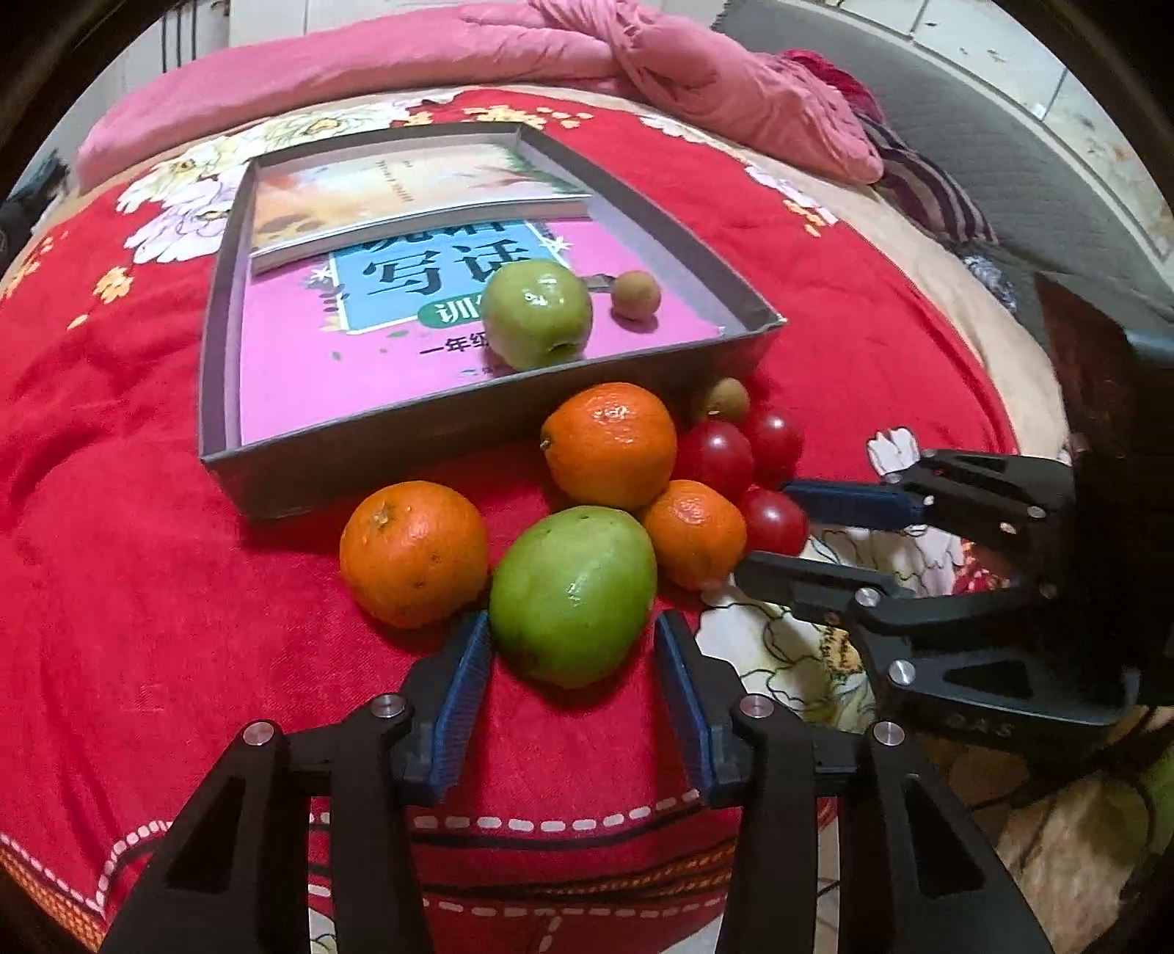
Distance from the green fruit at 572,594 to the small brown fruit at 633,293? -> 14.2 cm
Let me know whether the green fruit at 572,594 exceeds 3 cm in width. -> yes
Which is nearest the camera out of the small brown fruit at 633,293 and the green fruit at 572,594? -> the green fruit
